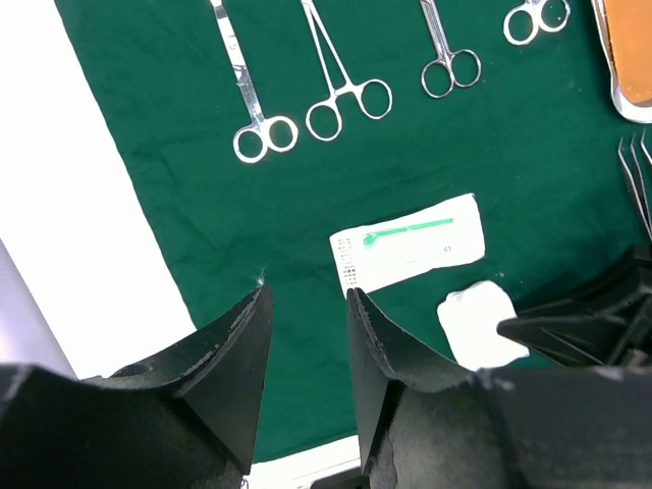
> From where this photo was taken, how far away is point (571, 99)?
323 mm.
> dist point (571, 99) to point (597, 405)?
approx 369 mm
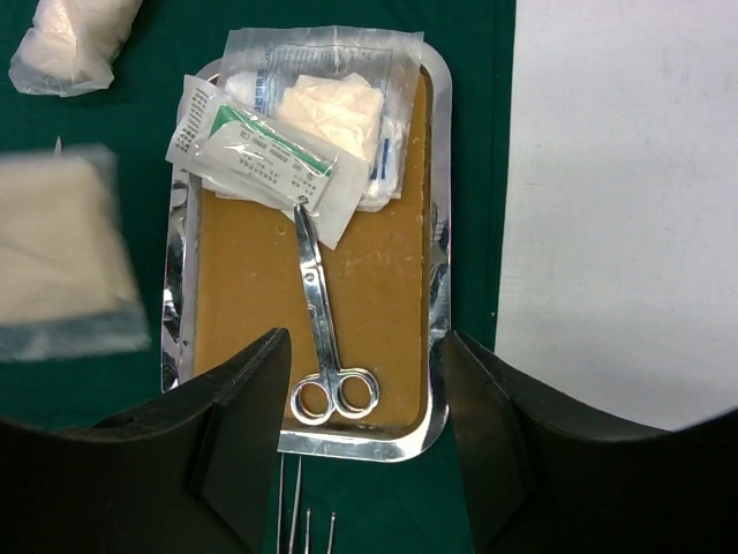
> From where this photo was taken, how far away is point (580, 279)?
257 mm.
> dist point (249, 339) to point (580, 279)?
approx 205 mm
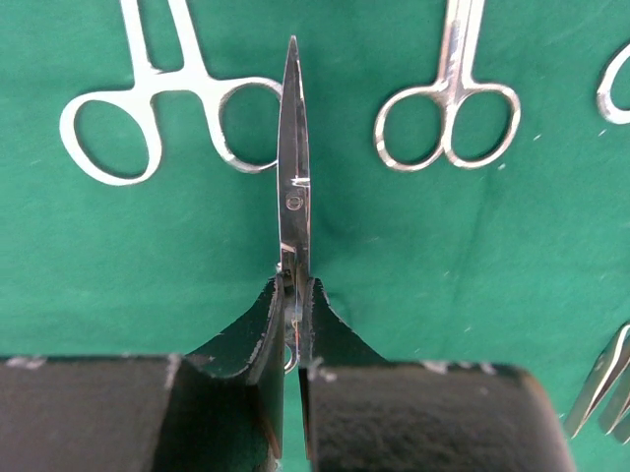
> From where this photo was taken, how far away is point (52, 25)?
103 mm.
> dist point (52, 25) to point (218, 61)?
approx 44 mm
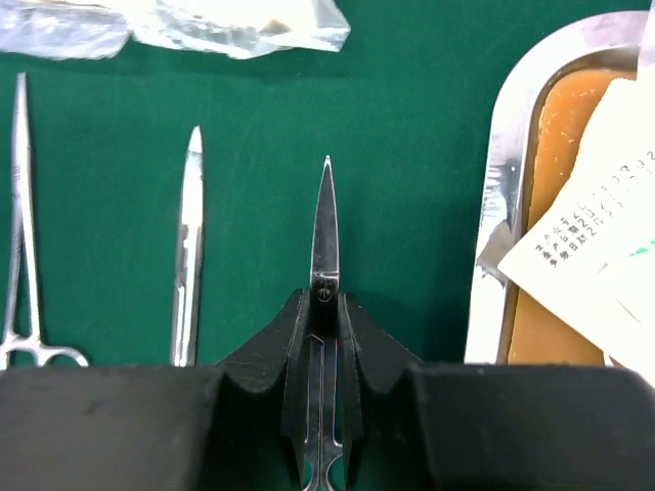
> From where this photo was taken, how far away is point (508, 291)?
137 mm.
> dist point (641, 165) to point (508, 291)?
approx 53 mm
